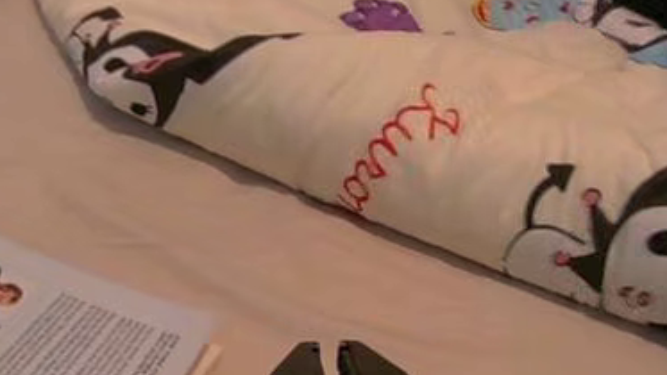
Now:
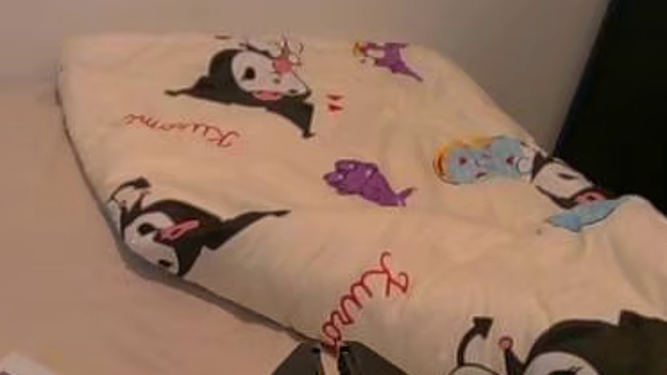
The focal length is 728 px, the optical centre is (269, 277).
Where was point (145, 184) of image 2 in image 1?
[115, 15]
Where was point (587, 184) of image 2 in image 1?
[663, 32]
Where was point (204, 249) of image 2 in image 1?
[189, 83]
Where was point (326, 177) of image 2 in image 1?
[343, 17]
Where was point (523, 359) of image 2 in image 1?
[614, 218]
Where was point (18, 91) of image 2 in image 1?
out of view
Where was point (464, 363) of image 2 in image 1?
[533, 225]
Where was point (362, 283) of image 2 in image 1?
[397, 122]
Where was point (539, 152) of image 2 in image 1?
out of view
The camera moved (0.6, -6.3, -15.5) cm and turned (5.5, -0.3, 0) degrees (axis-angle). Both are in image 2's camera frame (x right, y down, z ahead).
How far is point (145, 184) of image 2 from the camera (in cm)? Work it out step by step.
In image 1: (115, 15)
Lens distortion: small
Corrected for the turn = (115, 15) rotated by (-5.5, 0.3, 0) degrees = (123, 92)
Disparity in y = 92 - 184 = -92 px
Pixels from centre = 92 - 277 = -185 px
Depth = (focal length * move down - pixels from centre * move ahead) / disparity = (728 * (-6.3) - (-185) * (-15.5)) / (-92) = (-4586.4 - 2867.5) / (-92) = -7453.9 / (-92) = 81.0 cm
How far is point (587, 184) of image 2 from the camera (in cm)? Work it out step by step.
In image 1: (663, 32)
Lens distortion: small
Corrected for the turn = (663, 32) rotated by (-5.5, 0.3, 0) degrees = (657, 107)
Disparity in y = 107 - 184 = -77 px
Pixels from centre = 107 - 277 = -170 px
Depth = (focal length * move down - pixels from centre * move ahead) / disparity = (728 * (-6.3) - (-170) * (-15.5)) / (-77) = (-4586.4 - 2635) / (-77) = -7221.4 / (-77) = 93.8 cm
